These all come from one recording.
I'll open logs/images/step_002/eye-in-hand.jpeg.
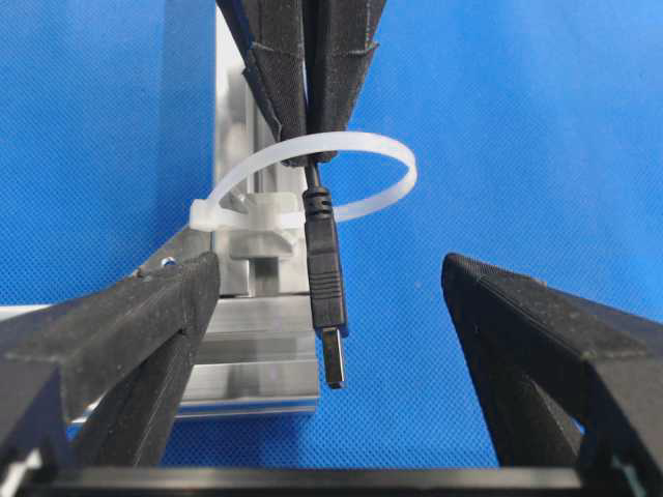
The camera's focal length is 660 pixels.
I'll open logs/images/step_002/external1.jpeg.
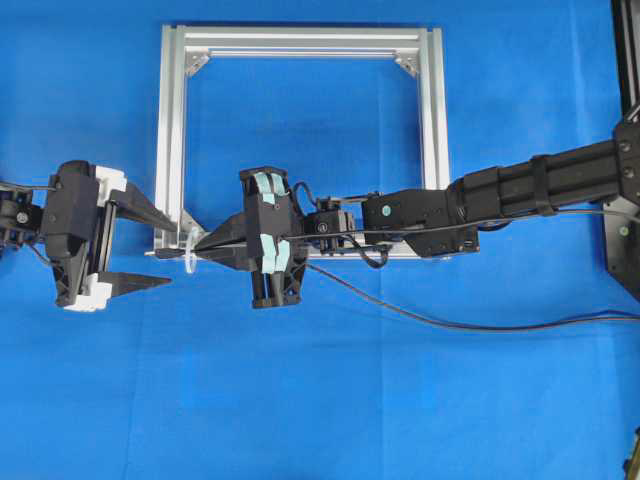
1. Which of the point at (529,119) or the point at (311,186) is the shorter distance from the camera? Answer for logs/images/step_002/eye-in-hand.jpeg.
the point at (311,186)
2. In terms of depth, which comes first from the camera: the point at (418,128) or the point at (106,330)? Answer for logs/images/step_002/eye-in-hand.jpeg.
the point at (106,330)
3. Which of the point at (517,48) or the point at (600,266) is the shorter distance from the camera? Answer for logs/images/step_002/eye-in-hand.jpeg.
the point at (600,266)
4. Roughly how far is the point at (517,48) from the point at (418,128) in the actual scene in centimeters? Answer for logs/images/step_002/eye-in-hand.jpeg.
about 5.8 cm
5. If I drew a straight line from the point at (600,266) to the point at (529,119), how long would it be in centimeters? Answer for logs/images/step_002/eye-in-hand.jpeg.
about 6.2 cm
